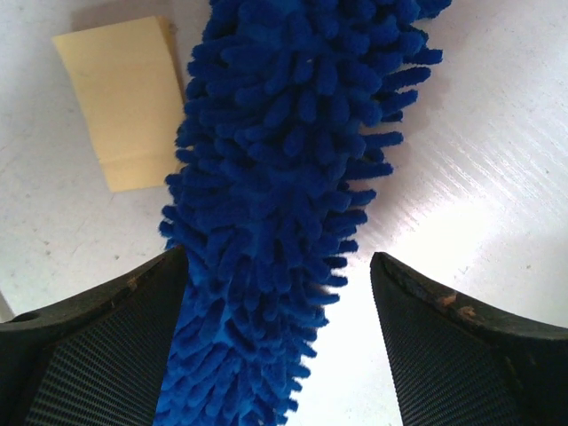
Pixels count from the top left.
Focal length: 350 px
<question>What is the distance between the camera and the spot at pixel column 301, row 319?</question>
<answer>16.0cm</answer>
<question>Could you estimate how far the spot at pixel column 137, row 67 is from the camera?</question>
<answer>16.1cm</answer>
<question>the spot at pixel column 222, row 369 or the spot at pixel column 358, row 394 nearer to camera</question>
<answer>The spot at pixel column 222, row 369</answer>
<question>Compute the depth of the spot at pixel column 274, row 388 in camera coordinates.</question>
<answer>17.5cm</answer>
<question>Give the depth of the spot at pixel column 417, row 223 relative to the camera.</question>
<answer>17.0cm</answer>
<question>What is the depth value of the spot at pixel column 74, row 70?</question>
<answer>16.2cm</answer>
<question>Calculate the distance from the spot at pixel column 274, row 388 to the spot at pixel column 74, row 70.</question>
<answer>18.0cm</answer>
